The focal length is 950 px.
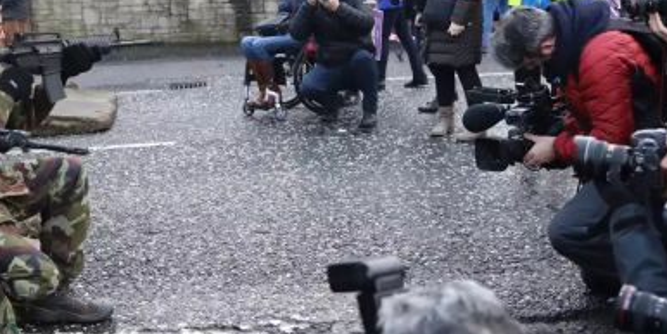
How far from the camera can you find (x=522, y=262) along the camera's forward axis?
4.82 metres

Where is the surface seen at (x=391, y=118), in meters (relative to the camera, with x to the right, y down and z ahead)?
(0.49, -0.42, 8.14)

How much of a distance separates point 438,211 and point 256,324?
174cm

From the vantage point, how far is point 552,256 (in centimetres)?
488

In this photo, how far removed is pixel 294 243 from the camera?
523 centimetres

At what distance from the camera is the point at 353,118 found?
818 centimetres

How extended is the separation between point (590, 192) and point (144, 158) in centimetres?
412

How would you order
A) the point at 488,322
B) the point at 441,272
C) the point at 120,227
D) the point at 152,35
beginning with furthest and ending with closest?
the point at 152,35, the point at 120,227, the point at 441,272, the point at 488,322

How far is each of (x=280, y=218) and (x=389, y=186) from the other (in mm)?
881

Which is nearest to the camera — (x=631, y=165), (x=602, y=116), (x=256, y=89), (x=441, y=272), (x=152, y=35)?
(x=631, y=165)

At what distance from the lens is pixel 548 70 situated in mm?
4065

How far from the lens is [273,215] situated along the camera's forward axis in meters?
5.71

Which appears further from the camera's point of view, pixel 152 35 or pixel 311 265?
pixel 152 35

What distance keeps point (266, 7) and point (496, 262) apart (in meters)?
9.88

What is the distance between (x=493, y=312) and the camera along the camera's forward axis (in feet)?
5.58

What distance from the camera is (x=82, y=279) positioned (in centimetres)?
480

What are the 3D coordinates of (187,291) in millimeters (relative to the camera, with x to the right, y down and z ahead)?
(-704, 595, 4621)

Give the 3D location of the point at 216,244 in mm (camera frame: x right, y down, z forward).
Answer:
(-641, 423, 5254)

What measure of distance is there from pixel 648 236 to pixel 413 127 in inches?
198

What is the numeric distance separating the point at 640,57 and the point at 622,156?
4.31ft

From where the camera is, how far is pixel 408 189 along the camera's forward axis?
20.0 feet

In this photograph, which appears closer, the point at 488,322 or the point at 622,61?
the point at 488,322

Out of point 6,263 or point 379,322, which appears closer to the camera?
point 379,322
